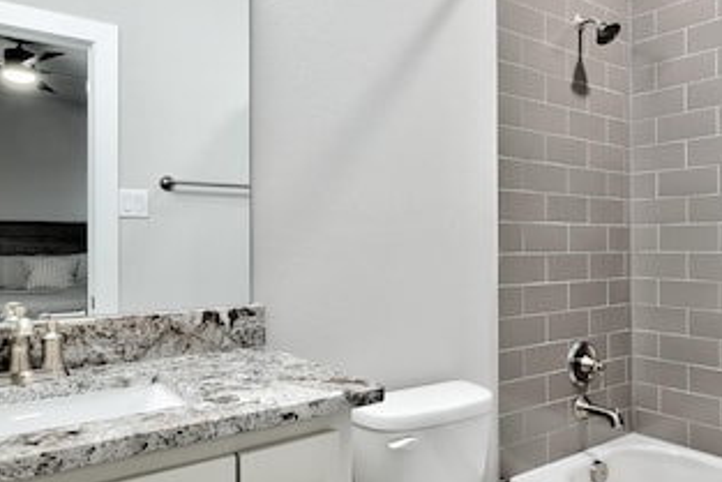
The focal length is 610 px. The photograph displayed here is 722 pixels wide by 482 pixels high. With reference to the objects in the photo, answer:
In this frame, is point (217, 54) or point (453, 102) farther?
point (453, 102)

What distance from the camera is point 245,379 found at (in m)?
1.18

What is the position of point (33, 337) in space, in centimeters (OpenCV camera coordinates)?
(-62, 19, 128)

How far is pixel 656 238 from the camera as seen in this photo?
2286mm

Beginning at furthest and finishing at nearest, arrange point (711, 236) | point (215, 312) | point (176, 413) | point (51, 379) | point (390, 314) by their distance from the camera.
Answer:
1. point (711, 236)
2. point (390, 314)
3. point (215, 312)
4. point (51, 379)
5. point (176, 413)

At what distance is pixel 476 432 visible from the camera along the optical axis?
163cm

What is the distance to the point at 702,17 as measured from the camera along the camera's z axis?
2109mm

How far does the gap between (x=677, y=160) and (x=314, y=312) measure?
1535 mm

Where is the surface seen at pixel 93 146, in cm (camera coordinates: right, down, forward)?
(-57, -21, 142)

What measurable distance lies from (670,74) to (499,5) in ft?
2.51

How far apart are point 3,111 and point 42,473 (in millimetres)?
807

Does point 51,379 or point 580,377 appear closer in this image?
point 51,379

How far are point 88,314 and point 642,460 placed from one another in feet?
6.31

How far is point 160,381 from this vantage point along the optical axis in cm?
120

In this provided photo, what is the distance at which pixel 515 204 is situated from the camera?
2038mm

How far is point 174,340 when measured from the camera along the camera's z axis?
4.64 ft

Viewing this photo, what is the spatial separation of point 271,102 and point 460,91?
640mm

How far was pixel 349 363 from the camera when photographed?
66.3 inches

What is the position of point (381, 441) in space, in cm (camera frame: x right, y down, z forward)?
(6, 50, 152)

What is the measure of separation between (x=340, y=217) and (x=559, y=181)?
3.06ft

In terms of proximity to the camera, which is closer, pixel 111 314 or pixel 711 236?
pixel 111 314

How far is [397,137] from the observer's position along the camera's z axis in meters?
1.78

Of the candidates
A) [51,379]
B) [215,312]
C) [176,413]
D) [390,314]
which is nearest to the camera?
[176,413]
